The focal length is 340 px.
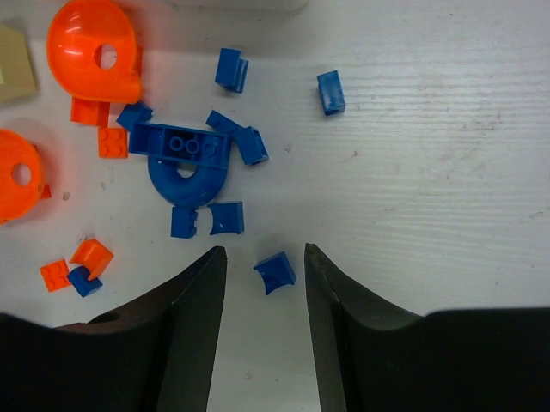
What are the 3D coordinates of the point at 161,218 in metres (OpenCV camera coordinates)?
(-0.062, 0.005, 0.183)

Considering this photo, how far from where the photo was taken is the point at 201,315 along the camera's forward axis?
0.10 metres

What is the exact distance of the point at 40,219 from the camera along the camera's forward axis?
19.6 cm

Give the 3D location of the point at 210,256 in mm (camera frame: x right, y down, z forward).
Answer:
(-24, 18, 126)

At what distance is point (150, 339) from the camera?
0.207 feet

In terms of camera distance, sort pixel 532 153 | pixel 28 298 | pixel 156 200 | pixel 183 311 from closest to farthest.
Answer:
pixel 183 311 < pixel 532 153 < pixel 156 200 < pixel 28 298

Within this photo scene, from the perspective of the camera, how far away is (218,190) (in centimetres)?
16.5

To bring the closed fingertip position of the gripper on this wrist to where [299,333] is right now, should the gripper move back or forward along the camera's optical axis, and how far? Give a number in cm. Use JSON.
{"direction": "forward", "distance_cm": 2.9}

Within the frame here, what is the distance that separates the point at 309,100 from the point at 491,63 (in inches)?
3.22

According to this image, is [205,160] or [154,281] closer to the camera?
[205,160]

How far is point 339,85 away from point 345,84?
16mm

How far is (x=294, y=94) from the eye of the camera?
165mm

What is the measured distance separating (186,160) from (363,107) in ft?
0.29

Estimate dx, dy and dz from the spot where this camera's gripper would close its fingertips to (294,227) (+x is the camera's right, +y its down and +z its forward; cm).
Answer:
(1.4, -1.0, 2.3)

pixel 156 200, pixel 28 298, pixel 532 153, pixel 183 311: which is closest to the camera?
pixel 183 311

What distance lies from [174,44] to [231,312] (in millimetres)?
143

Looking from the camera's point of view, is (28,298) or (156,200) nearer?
(156,200)

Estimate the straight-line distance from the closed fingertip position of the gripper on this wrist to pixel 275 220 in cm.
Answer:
2.8

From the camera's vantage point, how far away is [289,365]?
181 millimetres

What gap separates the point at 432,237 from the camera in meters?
0.16

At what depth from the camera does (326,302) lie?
0.08 m

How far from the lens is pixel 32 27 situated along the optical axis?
7.20 inches

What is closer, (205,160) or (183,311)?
(183,311)

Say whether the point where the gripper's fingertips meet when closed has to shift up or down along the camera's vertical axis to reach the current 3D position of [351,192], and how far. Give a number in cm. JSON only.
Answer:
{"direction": "up", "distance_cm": 2.7}

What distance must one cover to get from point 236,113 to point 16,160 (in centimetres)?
12.5

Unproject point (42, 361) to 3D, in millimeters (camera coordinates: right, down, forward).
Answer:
(-28, 18, 39)

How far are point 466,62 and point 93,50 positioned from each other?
0.18 metres
